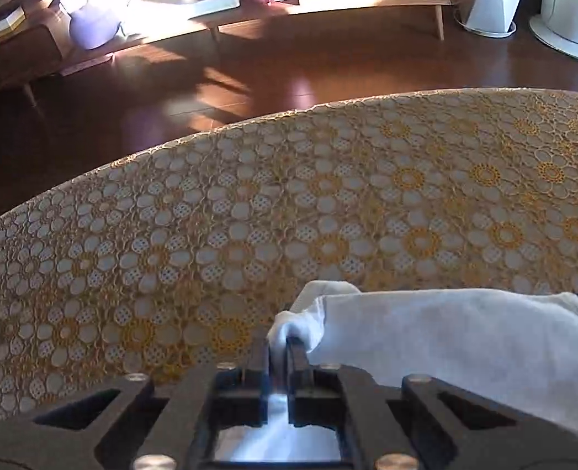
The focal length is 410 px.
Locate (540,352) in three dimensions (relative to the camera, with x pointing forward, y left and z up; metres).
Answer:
(0.121, -0.089, -0.040)

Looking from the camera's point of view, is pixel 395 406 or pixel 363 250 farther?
pixel 363 250

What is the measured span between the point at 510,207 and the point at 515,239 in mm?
22

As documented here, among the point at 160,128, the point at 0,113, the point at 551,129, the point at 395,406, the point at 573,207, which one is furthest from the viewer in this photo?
the point at 0,113

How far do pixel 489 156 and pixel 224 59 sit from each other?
1.291 meters

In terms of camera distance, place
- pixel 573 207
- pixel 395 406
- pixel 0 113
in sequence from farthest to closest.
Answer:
pixel 0 113 > pixel 573 207 > pixel 395 406

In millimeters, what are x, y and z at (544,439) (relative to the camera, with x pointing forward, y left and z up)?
(57, -47, -37)

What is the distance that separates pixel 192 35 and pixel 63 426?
1.707m

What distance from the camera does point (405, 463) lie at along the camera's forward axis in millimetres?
59

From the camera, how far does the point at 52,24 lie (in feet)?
3.684

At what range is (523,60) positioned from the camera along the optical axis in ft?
3.789

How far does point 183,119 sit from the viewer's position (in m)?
1.153

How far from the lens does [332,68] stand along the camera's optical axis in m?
1.208

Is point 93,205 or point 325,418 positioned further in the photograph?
point 93,205

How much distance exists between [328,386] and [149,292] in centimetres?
13.5

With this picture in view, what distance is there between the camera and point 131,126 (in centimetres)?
117.9

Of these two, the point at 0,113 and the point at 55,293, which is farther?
the point at 0,113

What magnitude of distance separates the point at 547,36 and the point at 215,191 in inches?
62.15

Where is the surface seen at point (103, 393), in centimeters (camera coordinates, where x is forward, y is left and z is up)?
(7.4, 3.8, -3.2)

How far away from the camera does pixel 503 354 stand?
12.5 centimetres

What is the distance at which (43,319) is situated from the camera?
0.661 feet

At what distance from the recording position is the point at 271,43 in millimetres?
1357

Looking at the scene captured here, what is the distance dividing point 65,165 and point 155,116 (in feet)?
1.057
